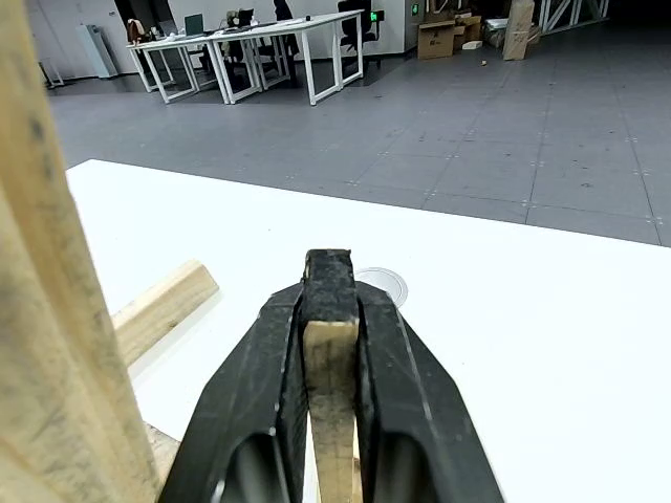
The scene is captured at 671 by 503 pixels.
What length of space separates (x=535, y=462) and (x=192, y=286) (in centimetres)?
26.8

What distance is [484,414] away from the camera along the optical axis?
0.626ft

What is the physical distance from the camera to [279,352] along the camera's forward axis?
6.4cm

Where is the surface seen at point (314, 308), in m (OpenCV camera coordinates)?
(-0.004, 0.009, 0.073)

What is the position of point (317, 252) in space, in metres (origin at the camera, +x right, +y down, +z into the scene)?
(-0.005, -0.006, 0.097)

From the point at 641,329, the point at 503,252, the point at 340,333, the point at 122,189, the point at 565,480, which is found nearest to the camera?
the point at 340,333

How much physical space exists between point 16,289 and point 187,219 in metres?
0.41

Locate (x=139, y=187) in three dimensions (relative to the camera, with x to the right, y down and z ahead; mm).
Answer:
(-305, -134, 506)

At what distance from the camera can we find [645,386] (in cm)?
19.2

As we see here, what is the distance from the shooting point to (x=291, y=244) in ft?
1.12

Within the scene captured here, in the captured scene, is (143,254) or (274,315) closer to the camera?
(274,315)

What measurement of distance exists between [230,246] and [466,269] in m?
0.25

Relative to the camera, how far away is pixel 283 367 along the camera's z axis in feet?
0.20

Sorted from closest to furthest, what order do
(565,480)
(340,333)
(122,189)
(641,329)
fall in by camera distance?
(340,333) → (565,480) → (641,329) → (122,189)

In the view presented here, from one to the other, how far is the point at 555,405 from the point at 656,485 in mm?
55

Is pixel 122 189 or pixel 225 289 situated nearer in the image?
pixel 225 289

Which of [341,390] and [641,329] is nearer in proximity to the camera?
[341,390]

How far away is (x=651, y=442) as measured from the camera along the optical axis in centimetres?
16.9

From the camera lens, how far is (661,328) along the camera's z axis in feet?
0.71

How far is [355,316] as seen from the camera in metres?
0.07

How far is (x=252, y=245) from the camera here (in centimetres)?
35.1

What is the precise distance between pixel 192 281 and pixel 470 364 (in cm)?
22.8

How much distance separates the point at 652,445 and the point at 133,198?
0.60m
